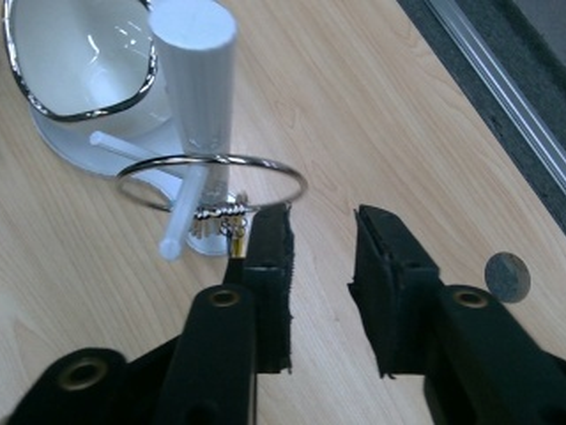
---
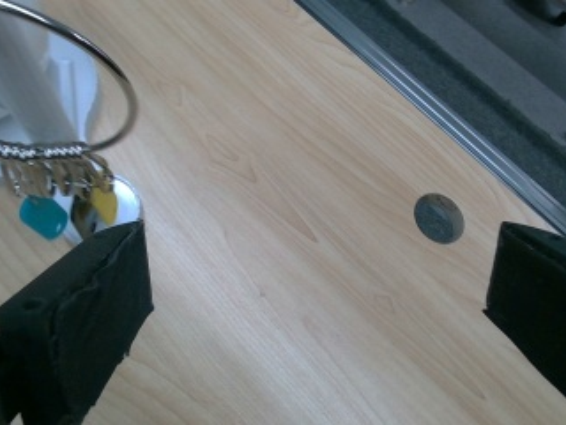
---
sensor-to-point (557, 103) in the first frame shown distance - 44.7 in.
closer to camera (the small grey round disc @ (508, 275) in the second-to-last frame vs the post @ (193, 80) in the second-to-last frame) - The post.
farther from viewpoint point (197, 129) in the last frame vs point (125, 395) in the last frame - Point (197, 129) in the last frame.
